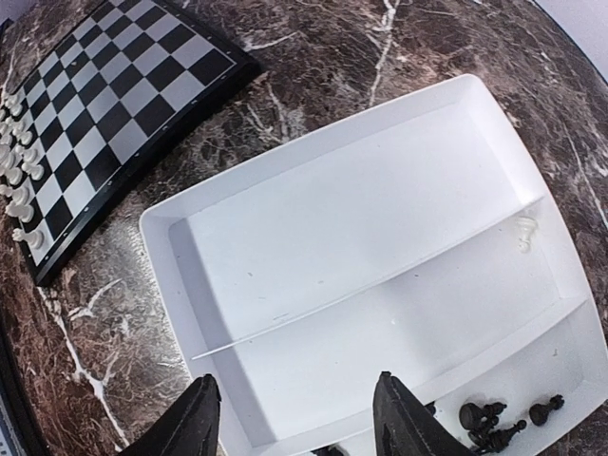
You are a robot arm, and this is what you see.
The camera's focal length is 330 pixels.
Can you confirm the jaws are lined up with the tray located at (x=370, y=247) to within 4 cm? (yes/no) No.
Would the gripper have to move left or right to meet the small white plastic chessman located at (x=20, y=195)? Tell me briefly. My answer: left.
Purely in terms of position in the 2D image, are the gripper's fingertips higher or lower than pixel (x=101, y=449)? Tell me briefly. In the 2D image, the gripper's fingertips appear higher than pixel (x=101, y=449).
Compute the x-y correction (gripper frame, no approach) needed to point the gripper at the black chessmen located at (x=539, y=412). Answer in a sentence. Shift 17.8 cm right and 10.5 cm down.
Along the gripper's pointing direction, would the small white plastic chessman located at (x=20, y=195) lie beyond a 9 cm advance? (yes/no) Yes.
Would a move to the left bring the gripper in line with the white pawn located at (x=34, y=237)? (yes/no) Yes.
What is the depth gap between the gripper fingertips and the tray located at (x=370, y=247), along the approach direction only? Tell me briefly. Looks like 12.8 cm.
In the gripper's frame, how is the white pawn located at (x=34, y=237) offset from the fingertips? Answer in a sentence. Move 23.9 cm left, 2.0 cm down and 14.2 cm forward.
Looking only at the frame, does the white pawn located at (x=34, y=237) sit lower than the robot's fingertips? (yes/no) No.
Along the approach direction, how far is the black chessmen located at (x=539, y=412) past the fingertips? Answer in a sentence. That'd be 2.9 cm.
